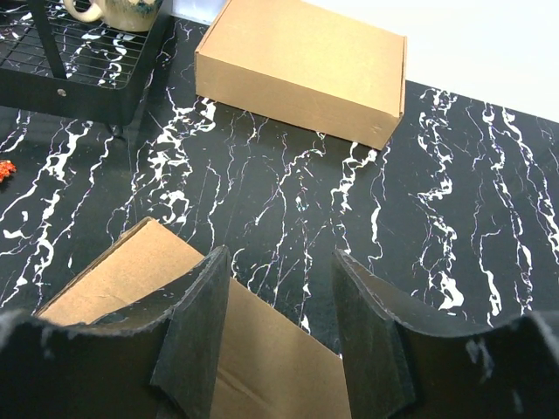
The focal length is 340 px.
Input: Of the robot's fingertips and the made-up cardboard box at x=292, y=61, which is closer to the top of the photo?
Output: The made-up cardboard box at x=292, y=61.
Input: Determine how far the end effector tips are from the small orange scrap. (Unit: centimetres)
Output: 34.7 centimetres.
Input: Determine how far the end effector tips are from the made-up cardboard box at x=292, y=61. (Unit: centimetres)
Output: 34.4 centimetres.
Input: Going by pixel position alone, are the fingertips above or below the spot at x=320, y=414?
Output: Above.
